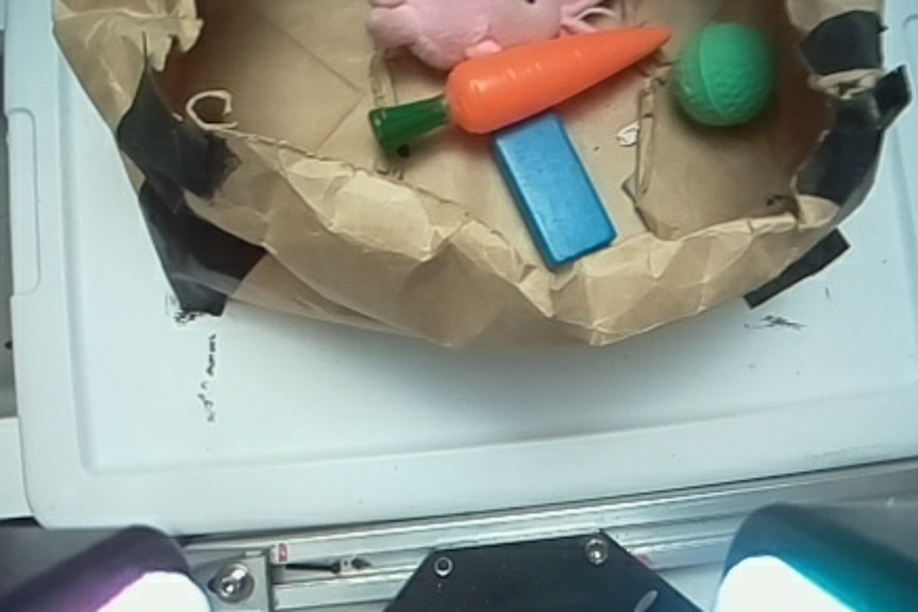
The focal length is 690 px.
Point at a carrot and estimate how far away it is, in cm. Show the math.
Pixel: (512, 84)
Endpoints: (374, 126), (662, 43)
Apparent span = sqrt((662 - 374)^2 + (126 - 43)^2) = 300 px
Physical span ≈ 12.3 cm
Distance from the camera = focal length * physical span / apparent span = 690 * 12.3 / 300 = 28.3 cm
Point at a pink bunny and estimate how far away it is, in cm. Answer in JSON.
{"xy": [453, 11], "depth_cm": 27.4}
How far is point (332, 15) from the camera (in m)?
0.299
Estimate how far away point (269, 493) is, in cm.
28.4
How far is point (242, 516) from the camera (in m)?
0.283
